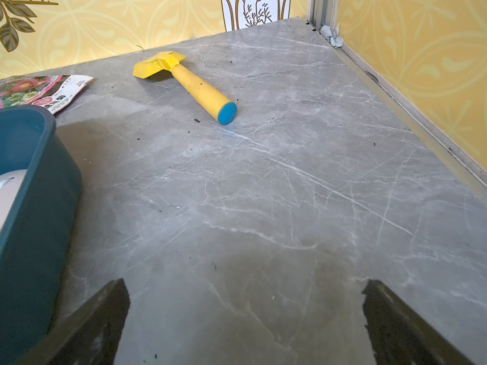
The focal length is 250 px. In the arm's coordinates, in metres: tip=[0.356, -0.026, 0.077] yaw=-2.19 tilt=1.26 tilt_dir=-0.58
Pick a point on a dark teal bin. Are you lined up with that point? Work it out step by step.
Dark teal bin: at (2, 136)
Spot straight below the gripper: (249, 336)
Offset right in the image ~ -0.210 m
Offset up in the image ~ 0.128 m
Image right, in the arm's axes = (cos(yaw), sin(yaw)) = (cos(-2.19), sin(-2.19)) = (-0.580, -0.814)
Image up, in the arm's axes = (-sin(yaw), cos(yaw)) = (0.814, -0.580)
Move = offset right * image right + offset up * image up = -0.210 * (-0.580, -0.814) + 0.128 * (0.814, -0.580) = (0.226, 0.097) m
Target = tip + move = (0.356, -0.026) + (0.226, 0.097) = (0.582, 0.071) m
Distance to move = sqrt(0.226**2 + 0.097**2) = 0.246 m
Lined up (within 0.02 m)? 0.246 >= 0.02, so no
